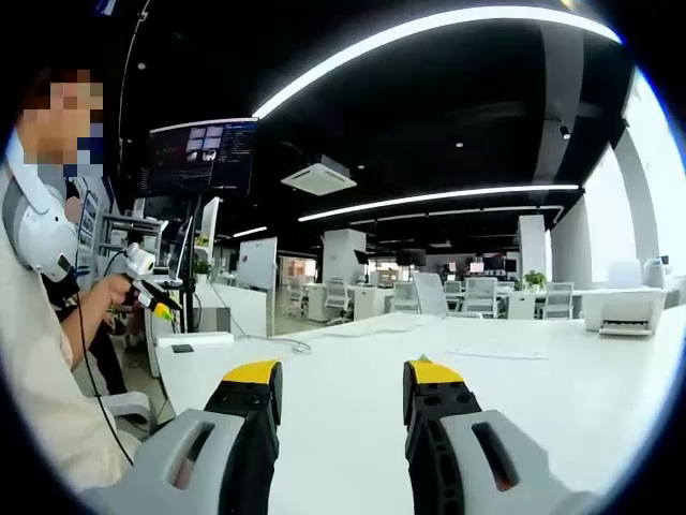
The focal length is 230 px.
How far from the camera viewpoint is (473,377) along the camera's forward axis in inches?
13.64

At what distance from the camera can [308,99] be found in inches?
77.84

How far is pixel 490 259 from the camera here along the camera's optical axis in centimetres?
468.7

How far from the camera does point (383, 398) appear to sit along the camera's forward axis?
0.992ft

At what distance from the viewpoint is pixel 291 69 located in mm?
1519

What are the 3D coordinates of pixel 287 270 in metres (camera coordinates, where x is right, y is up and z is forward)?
(-1.231, -0.230, 4.997)

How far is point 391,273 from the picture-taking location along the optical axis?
15.146 ft

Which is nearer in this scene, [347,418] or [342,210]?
[347,418]

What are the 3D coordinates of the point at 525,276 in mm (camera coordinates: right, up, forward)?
(2903, -247, 2707)

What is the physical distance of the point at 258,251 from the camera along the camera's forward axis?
2.68m

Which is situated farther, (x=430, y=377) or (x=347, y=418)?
(x=347, y=418)

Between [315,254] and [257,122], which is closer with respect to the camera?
[257,122]

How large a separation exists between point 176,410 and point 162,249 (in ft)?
15.51

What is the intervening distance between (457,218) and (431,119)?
3256 mm

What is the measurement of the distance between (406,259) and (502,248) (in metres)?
2.71

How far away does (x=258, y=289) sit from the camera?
258.7 centimetres

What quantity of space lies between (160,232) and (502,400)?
512.2 cm
